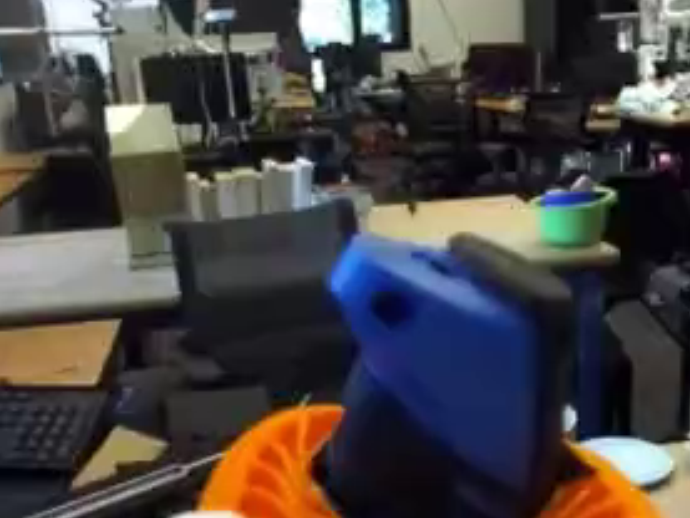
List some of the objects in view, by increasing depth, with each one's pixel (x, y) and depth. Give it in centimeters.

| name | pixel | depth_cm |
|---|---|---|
| round plate | [641, 461] | 95.2 |
| black office chair | [257, 302] | 206.4 |
| green bowl | [561, 225] | 246.9 |
| black monitor | [193, 85] | 464.7 |
| black office chair | [554, 120] | 514.5 |
| black office chair | [442, 158] | 545.9 |
| black monitor | [594, 75] | 561.8 |
| black monitor | [367, 51] | 577.6 |
| black monitor | [489, 65] | 591.7 |

